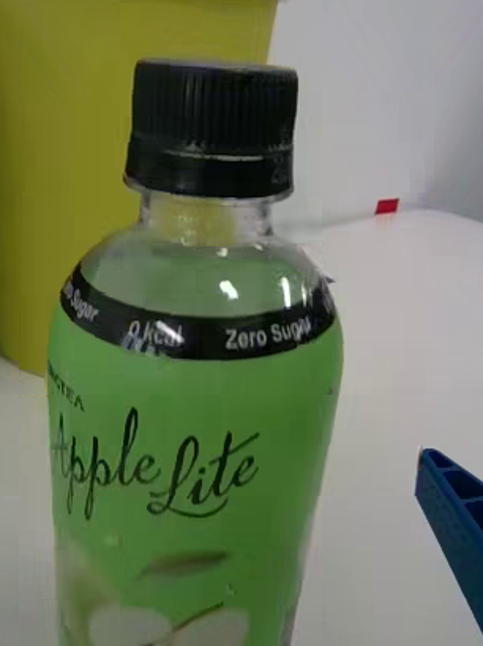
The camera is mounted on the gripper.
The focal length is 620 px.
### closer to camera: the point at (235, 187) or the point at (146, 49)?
The point at (235, 187)

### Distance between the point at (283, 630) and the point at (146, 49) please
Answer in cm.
About 24.6 cm

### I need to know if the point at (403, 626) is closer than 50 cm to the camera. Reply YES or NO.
YES

